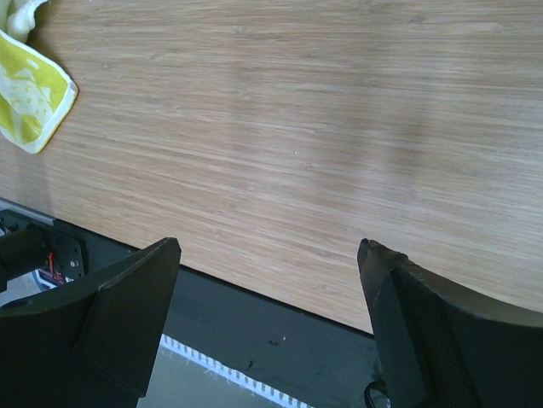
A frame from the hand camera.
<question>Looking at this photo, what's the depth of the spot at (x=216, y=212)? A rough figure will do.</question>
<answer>33 cm</answer>
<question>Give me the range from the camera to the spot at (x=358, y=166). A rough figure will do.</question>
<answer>25 cm</answer>
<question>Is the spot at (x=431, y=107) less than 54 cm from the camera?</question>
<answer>yes</answer>
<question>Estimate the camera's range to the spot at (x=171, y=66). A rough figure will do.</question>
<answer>31 cm</answer>
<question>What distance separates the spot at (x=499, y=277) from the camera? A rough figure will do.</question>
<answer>23 cm</answer>
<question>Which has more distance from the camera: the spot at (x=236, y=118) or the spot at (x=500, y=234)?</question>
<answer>the spot at (x=236, y=118)</answer>
